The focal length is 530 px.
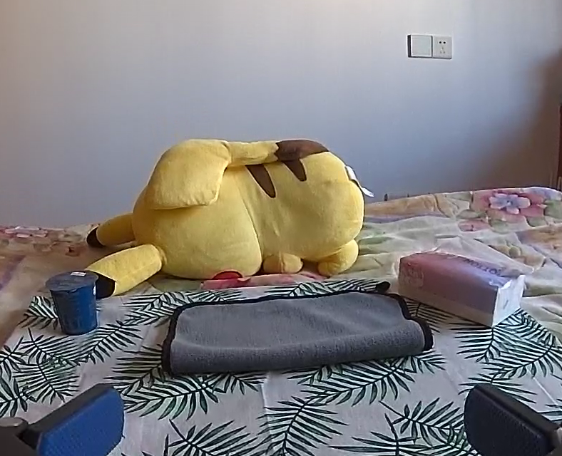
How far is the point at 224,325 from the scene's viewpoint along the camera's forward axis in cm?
63.4

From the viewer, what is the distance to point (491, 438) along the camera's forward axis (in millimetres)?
112

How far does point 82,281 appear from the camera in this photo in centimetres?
64.0

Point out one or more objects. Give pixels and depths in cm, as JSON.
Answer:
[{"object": "white leaf-print cloth", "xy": [292, 434], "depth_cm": 44.2}]

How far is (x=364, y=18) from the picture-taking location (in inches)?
70.08

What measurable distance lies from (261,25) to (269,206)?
1.12 m

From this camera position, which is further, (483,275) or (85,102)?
(85,102)

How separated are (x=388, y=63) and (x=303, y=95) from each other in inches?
13.06

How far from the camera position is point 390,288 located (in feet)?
2.49

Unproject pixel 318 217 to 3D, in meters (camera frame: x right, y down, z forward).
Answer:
(0.061, -0.017, 0.870)

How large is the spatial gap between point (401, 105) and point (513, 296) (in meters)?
1.35

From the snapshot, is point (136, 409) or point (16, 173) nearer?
point (136, 409)

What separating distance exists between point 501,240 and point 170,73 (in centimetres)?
126.3

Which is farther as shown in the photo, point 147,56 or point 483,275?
point 147,56

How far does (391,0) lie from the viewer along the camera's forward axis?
1.77 metres

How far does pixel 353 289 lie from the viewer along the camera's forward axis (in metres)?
0.76

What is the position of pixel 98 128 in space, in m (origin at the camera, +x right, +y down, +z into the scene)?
(-0.650, -0.361, 1.799)

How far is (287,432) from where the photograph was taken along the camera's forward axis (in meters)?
0.45
